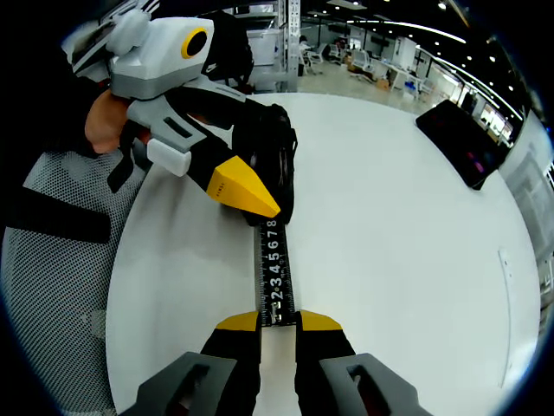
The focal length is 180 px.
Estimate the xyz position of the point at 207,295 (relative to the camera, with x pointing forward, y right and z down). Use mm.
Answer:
(136, -60, 63)

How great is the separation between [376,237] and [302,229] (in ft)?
0.249

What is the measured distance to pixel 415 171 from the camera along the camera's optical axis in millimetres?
216

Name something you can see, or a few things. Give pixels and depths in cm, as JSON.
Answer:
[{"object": "blade", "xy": [273, 268], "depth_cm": 12.1}, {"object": "case", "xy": [269, 156], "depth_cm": 13.7}]

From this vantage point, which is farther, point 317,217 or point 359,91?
point 359,91

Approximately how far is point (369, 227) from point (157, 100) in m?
0.225

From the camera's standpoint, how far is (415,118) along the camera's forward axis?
0.336m

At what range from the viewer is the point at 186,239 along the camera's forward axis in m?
0.165

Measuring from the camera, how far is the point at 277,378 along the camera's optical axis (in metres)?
0.101

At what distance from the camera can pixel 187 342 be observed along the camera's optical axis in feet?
0.370

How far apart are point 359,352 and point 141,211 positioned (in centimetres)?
27.6

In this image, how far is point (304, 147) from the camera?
23.7cm

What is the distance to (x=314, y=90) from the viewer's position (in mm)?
2116

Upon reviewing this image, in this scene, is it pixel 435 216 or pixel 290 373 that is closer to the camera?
pixel 290 373

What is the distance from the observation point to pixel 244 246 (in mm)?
161

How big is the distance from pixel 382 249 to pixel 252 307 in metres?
0.130

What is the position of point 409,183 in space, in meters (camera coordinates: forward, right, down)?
(0.202, 0.180, -0.051)

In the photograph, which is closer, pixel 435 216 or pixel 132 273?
pixel 132 273
